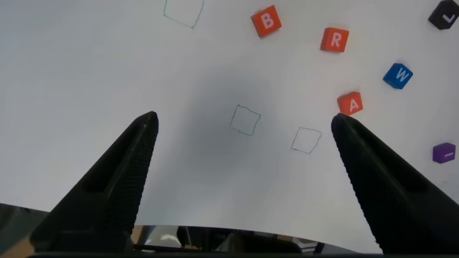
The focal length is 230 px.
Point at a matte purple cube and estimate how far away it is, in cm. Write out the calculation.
Pixel: (443, 150)
Opposite edges: (443, 143), (443, 162)
Span in the image = 162 - 143 = 19 px
True span ≈ 3.4 cm
Depth = focal length × true span / span in the image = 230 × 3.4 / 19 = 41.2 cm
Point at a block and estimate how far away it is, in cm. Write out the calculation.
Pixel: (265, 18)
Opposite edges: (255, 26), (278, 16)
Span in the image = √((278 - 255)² + (26 - 16)²) = 25 px
True span ≈ 3.2 cm
Depth = focal length × true span / span in the image = 230 × 3.2 / 25 = 29.4 cm
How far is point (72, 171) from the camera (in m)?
0.34
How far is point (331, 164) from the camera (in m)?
0.40
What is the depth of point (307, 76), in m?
0.35
